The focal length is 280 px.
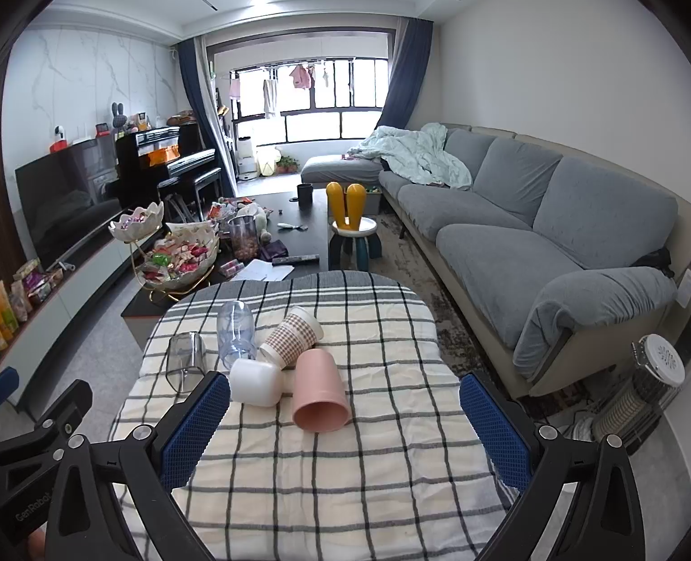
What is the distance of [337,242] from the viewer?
5.076 feet

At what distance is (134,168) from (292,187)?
2.031 m

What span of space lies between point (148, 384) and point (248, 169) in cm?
458.4

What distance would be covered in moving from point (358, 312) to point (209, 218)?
94.9cm

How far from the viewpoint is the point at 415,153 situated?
221.1 cm

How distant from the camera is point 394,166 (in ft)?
6.895

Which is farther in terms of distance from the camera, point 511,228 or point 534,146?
point 534,146

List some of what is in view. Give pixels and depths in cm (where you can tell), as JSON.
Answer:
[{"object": "clear bluish cup", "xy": [236, 333]}, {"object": "checked tablecloth", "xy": [341, 471], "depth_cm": 27.9}, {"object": "brown checked paper cup", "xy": [293, 338], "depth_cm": 41.3}, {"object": "grey sofa", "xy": [543, 237], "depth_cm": 110.3}, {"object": "small heater", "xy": [643, 390]}, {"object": "pink cup", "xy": [320, 396], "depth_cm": 30.2}]

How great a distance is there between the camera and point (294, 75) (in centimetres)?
306.4

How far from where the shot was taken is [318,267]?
857 mm

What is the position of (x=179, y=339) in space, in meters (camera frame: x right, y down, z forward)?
(-0.279, 0.096, 0.399)

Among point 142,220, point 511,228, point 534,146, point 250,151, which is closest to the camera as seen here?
point 142,220

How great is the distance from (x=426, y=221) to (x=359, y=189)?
1.195 ft

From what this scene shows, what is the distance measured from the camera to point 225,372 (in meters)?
0.410

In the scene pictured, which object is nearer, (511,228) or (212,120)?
(511,228)

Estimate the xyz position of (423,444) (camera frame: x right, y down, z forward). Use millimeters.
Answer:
(102, 212, 305)

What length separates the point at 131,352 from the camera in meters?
1.045

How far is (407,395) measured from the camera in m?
0.374
